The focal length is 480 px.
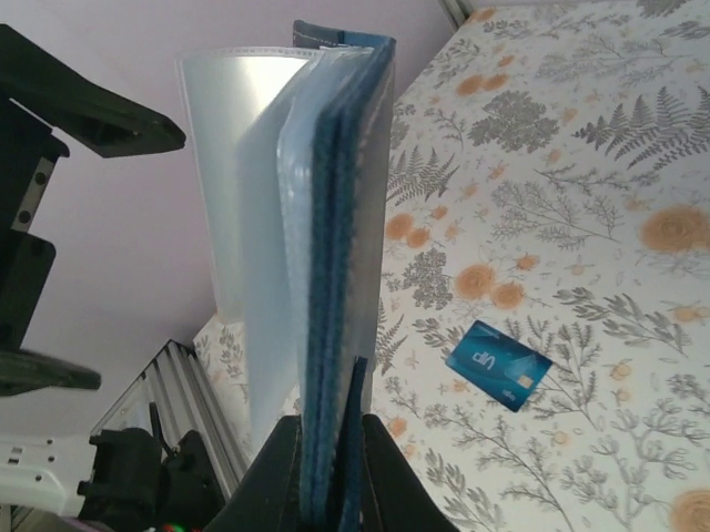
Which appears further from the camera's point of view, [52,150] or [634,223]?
[634,223]

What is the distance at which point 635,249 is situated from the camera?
41.5 centimetres

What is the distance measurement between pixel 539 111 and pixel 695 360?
0.333m

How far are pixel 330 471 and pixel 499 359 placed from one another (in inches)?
15.14

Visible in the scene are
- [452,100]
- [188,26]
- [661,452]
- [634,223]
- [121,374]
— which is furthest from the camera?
[121,374]

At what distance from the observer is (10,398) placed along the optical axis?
68.1cm

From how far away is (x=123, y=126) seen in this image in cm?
17.7

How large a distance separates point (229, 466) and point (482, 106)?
554 mm

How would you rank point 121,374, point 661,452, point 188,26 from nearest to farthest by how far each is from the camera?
point 661,452 < point 188,26 < point 121,374

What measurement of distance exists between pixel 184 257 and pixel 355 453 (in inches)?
27.74

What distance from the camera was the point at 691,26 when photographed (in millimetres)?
507

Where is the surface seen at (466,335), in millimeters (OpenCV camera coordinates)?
(106, 67, 465)

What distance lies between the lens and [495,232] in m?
0.512

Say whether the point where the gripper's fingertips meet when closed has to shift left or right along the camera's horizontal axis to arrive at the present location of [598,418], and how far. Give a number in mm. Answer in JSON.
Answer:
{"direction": "right", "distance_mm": 185}

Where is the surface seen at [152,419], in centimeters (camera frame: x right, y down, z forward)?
(-29.9, 22.6, 68.0)

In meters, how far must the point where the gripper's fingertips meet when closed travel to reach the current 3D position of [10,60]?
0.181

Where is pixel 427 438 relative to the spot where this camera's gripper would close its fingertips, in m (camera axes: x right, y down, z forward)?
(0.069, 0.121, 0.336)

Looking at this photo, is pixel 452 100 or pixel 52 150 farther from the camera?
pixel 452 100

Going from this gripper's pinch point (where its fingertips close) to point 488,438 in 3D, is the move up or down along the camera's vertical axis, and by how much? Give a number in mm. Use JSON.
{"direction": "down", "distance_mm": 108}

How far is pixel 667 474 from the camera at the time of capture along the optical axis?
322 millimetres

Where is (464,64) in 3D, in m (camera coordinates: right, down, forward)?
(0.159, -0.296, 0.711)

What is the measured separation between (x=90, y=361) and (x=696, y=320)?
30.35 inches

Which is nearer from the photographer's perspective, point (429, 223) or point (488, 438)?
point (488, 438)

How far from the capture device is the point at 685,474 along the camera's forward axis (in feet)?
1.039

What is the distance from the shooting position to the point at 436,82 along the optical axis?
727 mm

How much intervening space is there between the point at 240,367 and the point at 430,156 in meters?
0.383

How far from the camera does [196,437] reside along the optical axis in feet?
1.988
